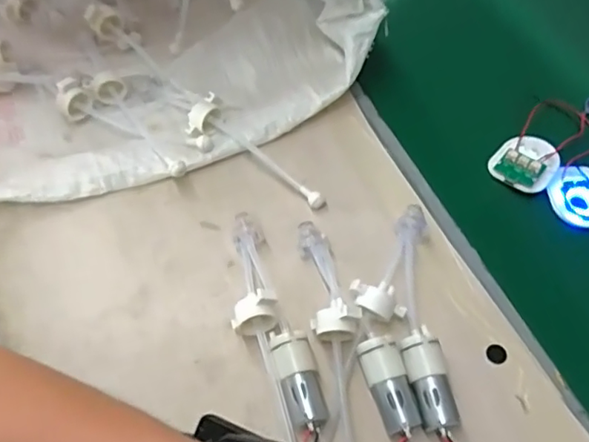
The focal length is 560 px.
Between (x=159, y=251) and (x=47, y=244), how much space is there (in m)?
0.090

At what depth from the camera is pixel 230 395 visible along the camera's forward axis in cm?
37.5

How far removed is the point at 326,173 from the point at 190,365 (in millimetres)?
186

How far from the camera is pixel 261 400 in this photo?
1.203 ft

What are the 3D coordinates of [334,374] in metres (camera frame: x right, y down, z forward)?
(0.026, 0.102, 0.371)

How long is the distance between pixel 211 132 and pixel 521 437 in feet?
1.090

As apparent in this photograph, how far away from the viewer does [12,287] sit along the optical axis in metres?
0.423

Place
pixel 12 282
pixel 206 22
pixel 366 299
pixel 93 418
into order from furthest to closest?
1. pixel 206 22
2. pixel 12 282
3. pixel 366 299
4. pixel 93 418

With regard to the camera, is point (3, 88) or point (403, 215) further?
point (3, 88)

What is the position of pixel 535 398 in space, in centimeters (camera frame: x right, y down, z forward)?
(15.9, 11.7, 36.5)

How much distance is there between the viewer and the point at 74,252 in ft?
1.436

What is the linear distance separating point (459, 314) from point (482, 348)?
28mm

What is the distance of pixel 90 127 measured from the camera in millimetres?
501

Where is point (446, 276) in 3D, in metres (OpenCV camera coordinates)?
(0.112, 0.041, 0.407)

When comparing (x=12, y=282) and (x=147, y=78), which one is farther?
(x=147, y=78)

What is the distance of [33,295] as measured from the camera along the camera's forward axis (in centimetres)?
41.5

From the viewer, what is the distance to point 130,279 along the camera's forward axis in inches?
16.74

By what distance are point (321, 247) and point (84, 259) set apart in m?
0.184

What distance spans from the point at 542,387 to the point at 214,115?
32.7 centimetres

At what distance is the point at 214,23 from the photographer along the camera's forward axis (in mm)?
562

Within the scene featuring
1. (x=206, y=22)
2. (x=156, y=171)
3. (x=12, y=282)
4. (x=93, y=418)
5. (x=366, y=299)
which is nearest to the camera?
(x=93, y=418)

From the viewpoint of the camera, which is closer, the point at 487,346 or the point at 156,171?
the point at 487,346
